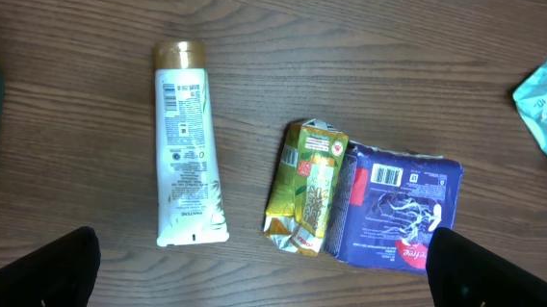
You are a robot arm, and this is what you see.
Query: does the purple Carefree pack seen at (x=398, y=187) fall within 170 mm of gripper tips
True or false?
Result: false
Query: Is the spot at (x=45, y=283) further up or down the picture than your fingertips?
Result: down
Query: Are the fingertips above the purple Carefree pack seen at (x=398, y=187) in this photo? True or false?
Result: false
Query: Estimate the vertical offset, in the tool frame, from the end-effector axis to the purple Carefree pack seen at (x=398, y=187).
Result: down by 114 mm
